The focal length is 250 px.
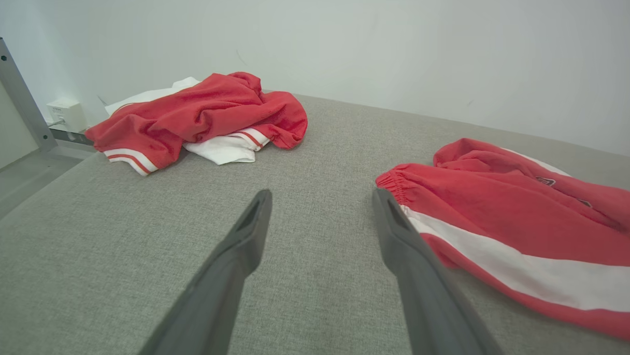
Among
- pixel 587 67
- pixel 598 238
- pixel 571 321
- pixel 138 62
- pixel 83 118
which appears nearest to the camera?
pixel 571 321

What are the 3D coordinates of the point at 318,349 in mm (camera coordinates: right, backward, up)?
(3, -158, -113)

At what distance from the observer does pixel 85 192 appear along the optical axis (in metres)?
0.244

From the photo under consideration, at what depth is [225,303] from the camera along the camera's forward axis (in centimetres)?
6.6

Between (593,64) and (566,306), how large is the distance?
65.2 centimetres

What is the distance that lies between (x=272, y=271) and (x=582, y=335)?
0.238 meters

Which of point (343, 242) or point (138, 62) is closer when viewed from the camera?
point (343, 242)

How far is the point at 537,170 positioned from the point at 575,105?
55.9 cm

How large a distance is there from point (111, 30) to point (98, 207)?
700 millimetres

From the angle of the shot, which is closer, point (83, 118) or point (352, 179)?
point (352, 179)

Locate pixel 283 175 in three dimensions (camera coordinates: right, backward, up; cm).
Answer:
(-3.3, -26.8, 0.2)

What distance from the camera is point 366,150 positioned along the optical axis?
31.6cm

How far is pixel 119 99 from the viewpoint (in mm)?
775

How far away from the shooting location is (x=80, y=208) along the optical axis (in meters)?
0.228

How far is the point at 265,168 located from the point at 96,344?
193mm

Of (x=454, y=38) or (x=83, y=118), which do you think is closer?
(x=454, y=38)

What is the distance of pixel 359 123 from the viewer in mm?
385

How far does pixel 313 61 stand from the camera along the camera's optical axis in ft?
2.061

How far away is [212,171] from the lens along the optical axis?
0.883 ft

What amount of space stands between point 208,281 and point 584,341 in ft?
0.868

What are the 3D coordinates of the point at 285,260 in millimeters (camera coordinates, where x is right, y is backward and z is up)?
(-23, -197, -66)

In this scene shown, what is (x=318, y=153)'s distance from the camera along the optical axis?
0.993ft

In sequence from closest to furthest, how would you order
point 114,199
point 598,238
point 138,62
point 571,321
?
point 571,321 → point 598,238 → point 114,199 → point 138,62
